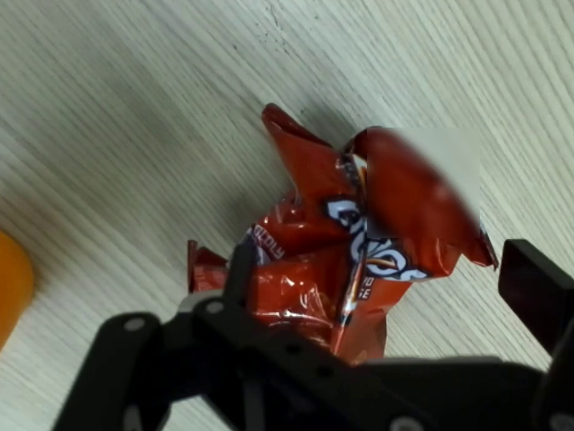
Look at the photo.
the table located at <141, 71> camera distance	20.5 cm
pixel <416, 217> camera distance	17.2 cm
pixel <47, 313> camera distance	23.5 cm
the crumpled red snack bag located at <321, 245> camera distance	18.0 cm
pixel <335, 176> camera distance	17.4 cm
